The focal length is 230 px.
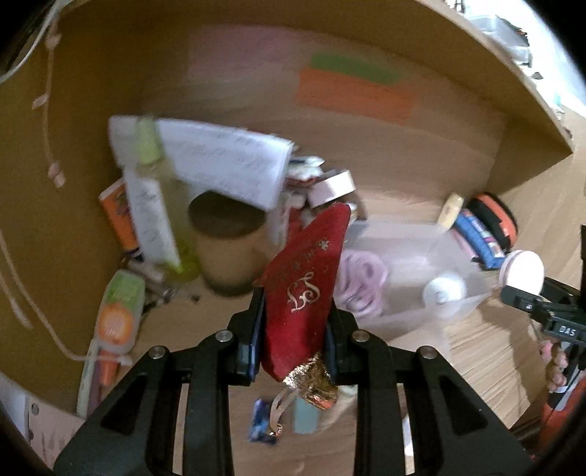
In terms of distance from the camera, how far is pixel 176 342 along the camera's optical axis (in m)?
0.21

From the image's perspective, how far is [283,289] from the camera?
9.6 cm

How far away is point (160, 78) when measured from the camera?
0.736 ft

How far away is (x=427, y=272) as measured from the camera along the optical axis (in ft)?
1.14

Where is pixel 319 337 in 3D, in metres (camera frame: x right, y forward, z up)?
(0.011, 0.085, -0.040)

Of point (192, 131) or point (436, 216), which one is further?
point (436, 216)

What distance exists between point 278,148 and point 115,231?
236 millimetres

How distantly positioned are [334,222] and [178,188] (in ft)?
0.59

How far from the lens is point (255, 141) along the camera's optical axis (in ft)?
0.52

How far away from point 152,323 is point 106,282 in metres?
0.08

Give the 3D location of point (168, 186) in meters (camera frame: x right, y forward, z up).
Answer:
(-0.122, 0.193, 0.050)

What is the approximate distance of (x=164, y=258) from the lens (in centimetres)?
24.5

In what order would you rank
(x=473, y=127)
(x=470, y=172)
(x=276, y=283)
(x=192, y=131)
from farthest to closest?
(x=470, y=172) → (x=473, y=127) → (x=192, y=131) → (x=276, y=283)

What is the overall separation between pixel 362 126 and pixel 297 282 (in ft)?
1.08

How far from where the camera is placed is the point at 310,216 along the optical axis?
1.069 feet

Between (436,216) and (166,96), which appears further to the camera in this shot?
(436,216)

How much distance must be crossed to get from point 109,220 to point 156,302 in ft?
0.39

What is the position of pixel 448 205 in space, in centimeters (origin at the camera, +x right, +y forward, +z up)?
(34.9, 41.9, 7.5)

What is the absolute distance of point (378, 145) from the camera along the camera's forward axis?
0.35 metres

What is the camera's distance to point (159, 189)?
179mm

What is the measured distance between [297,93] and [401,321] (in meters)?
0.32

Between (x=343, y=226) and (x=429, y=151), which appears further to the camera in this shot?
(x=429, y=151)

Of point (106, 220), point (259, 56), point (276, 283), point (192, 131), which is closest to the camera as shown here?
point (276, 283)
